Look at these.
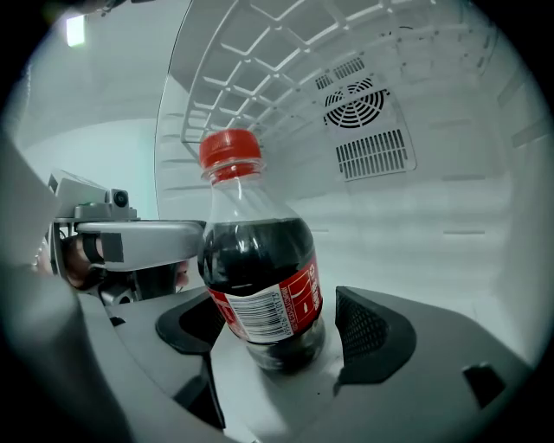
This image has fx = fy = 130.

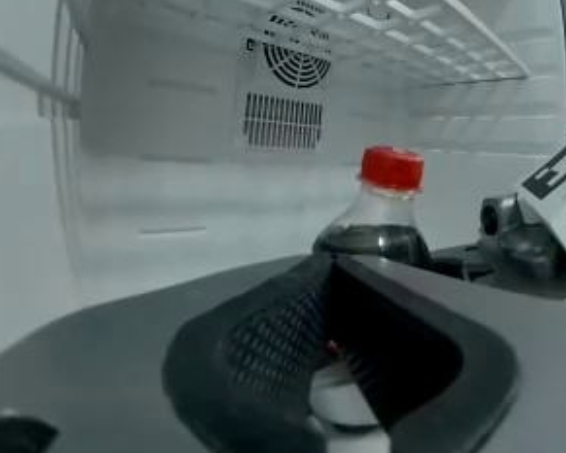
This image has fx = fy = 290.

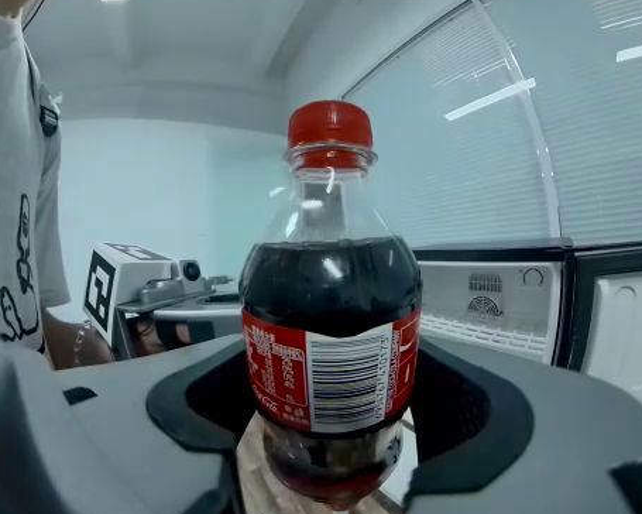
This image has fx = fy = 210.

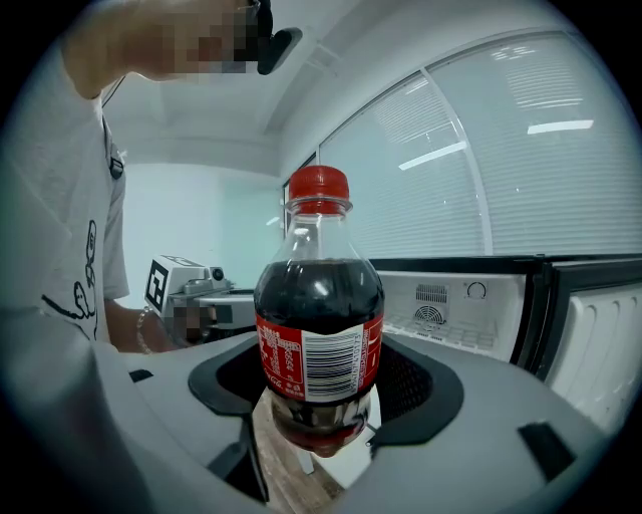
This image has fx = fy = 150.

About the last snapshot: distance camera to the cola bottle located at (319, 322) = 0.062 meters
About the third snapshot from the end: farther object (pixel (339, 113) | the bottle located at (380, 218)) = pixel (339, 113)
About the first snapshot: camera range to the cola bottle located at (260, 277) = 0.050 meters
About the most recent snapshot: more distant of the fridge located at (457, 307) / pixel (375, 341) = the fridge located at (457, 307)
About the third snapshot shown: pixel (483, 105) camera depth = 0.581 meters
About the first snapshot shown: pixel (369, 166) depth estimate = 0.137 meters
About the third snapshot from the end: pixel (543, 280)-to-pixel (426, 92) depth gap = 0.199 meters
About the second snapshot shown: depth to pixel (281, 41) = 0.224 meters
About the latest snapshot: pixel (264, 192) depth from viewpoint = 1.979 meters
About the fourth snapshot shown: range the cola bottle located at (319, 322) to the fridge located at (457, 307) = 0.431 meters
